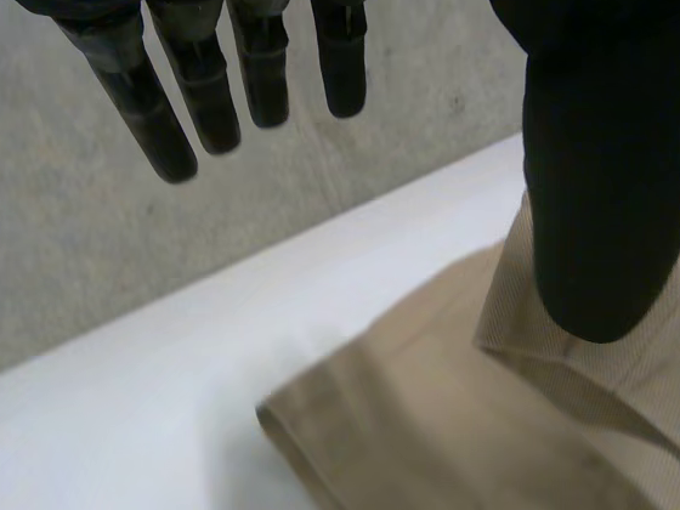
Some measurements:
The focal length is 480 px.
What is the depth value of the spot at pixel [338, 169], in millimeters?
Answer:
Looks like 617mm.
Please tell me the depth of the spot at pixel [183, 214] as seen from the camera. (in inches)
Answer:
Its depth is about 22.2in.
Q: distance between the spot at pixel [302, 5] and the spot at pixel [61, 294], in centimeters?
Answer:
Roughly 43.2cm in a straight line.
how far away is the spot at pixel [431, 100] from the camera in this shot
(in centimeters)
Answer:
That's 64.2cm.
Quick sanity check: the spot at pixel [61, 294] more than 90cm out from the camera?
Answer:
no
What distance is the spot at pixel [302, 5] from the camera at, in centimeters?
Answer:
About 56.2cm.
